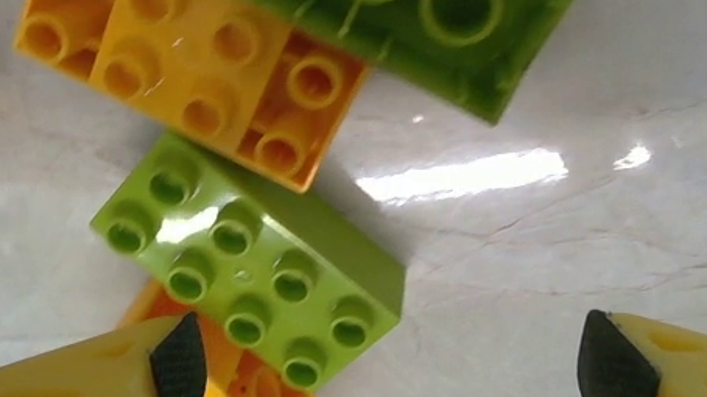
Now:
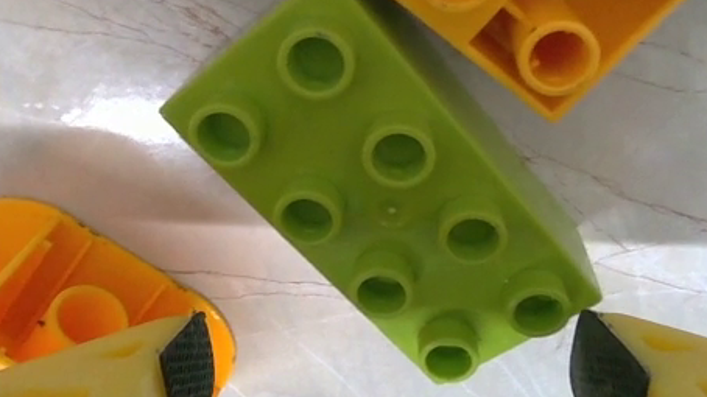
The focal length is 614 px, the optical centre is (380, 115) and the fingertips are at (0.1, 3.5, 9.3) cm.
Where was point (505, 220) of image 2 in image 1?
[307, 273]
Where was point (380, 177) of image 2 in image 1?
[222, 254]
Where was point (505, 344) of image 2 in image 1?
[344, 358]
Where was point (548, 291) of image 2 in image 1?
[349, 319]
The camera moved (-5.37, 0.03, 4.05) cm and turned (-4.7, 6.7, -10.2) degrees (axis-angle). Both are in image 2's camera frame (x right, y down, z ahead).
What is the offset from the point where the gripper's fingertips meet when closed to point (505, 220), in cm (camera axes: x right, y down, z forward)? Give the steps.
Match in image 1: (307, 273)
Lens distortion: small
With the camera's turn undone = (307, 273) rotated by (4.7, -6.7, 10.2) degrees = (212, 202)
Shift in x = 212 - 505 = -293 px
Pixels from centre = 212 - 380 = -168 px
Depth = (focal length · move right - pixels from centre · move ahead) / shift = (614 · (-5.37) - (-168) · 4.05) / (-293) = (-3297.18 - (-680.4)) / (-293) = -2616.78 / (-293) = 8.9 cm
Right of the camera = (x - centre x) · depth / focal length = (505 - 380) · 8.9 / 614 = 1.8 cm
Down from the camera = (y - centre y) · depth / focal length = (220 - 115) · 8.9 / 614 = 1.5 cm
Offset = (right, down, depth) - fingertips = (1.8, 1.5, 8.9) - (0.1, 3.5, 9.3) = (1.7, -2.0, -0.4) cm
Between the fingers? no
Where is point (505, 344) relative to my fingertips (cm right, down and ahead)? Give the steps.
Match in image 1: (344, 358)
Lens distortion: small
With the camera's turn undone = (344, 358) rotated by (4.7, -6.7, 10.2) degrees = (236, 289)
Shift in x = 236 - 505 = -269 px
Pixels from centre = 236 - 380 = -144 px
Depth = (focal length · move right - pixels from centre · move ahead) / shift = (614 · (-5.37) - (-144) · 4.05) / (-269) = (-3297.18 - (-583.2)) / (-269) = -2713.98 / (-269) = 10.1 cm
Right of the camera = (x - centre x) · depth / focal length = (505 - 380) · 10.1 / 614 = 2.1 cm
Down from the camera = (y - centre y) · depth / focal length = (344 - 115) · 10.1 / 614 = 3.8 cm
Offset = (right, down, depth) - fingertips = (2.1, 3.8, 10.1) - (0.1, 3.5, 9.3) = (2.0, 0.3, 0.8) cm
Between the fingers? maybe
